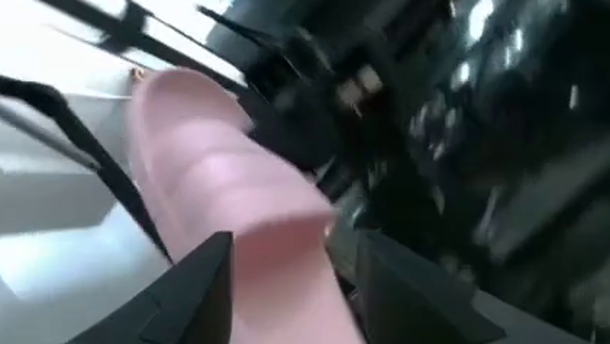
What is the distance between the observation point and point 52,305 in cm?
307.2

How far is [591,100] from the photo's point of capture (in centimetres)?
349.7

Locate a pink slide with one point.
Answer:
[218,198]

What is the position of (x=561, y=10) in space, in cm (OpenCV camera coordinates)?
(188.5, -119.3, 365.2)

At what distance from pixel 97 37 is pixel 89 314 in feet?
7.499

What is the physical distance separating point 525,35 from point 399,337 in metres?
4.101

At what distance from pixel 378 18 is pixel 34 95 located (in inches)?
130.43

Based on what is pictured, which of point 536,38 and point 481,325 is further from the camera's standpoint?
point 536,38

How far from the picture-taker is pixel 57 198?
11.171ft

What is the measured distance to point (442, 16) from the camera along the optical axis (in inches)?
149.57

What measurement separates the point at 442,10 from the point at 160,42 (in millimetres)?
2604

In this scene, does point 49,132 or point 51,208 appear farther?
point 51,208

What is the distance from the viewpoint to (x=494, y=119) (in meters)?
3.611

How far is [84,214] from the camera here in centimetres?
376.2

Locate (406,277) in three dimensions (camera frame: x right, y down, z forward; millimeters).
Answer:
(17, 18, 82)

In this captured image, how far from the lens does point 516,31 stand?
371.1 centimetres

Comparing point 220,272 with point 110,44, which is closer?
point 220,272

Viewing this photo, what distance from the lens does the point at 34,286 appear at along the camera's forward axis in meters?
3.072
